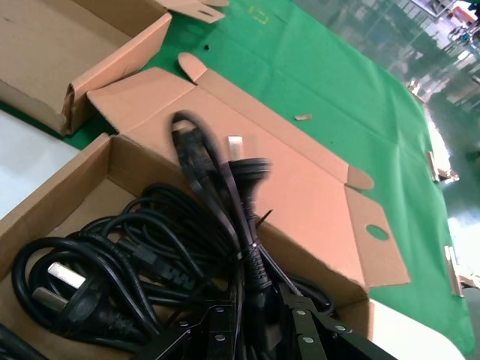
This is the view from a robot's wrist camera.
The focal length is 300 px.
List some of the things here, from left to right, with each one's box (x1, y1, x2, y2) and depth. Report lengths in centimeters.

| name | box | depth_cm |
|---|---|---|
| open cardboard box | [0, 54, 409, 359] | 27.0 |
| open cardboard box | [0, 0, 227, 135] | 29.2 |

